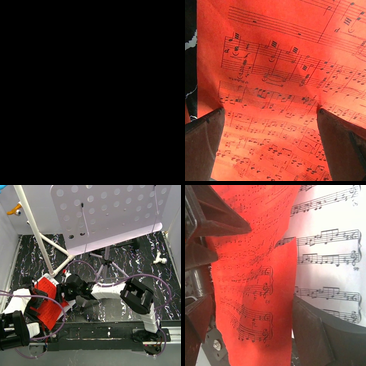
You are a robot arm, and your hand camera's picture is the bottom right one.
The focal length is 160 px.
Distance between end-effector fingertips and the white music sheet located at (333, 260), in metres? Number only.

0.09

